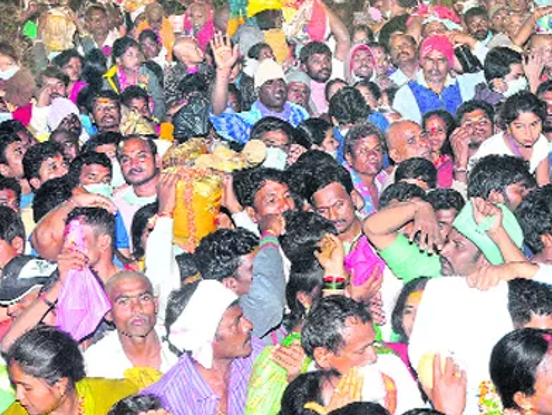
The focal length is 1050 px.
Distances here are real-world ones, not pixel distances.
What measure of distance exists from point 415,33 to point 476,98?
1114 millimetres

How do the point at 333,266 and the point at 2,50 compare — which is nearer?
the point at 333,266

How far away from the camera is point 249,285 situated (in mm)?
4467

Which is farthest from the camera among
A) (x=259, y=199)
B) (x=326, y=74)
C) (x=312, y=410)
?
(x=326, y=74)

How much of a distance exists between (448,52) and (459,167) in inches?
58.1

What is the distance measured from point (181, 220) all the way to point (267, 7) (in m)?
3.62

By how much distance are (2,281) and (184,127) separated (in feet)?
7.03

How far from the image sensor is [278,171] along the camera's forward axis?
5081mm

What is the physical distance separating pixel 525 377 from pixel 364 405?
58 cm

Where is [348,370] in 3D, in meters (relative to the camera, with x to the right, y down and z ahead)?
(0.24, 0.55, 3.58)

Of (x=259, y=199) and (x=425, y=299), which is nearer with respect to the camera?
(x=425, y=299)

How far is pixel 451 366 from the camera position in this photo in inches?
139

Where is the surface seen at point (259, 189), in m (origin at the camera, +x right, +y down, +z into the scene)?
(-0.08, -0.08, 4.98)

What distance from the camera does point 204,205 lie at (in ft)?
16.6

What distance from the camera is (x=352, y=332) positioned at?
358cm

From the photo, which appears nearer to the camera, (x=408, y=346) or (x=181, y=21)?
(x=408, y=346)

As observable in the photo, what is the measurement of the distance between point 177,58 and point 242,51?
52 centimetres

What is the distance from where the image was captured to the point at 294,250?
4.43 m

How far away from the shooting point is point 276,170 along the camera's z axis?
510 cm

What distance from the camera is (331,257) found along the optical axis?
4342mm

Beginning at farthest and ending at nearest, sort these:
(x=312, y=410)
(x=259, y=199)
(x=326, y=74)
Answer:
1. (x=326, y=74)
2. (x=259, y=199)
3. (x=312, y=410)

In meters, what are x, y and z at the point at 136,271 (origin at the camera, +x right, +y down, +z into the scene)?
(-0.57, 0.26, 4.26)

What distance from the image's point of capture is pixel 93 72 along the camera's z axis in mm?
8105
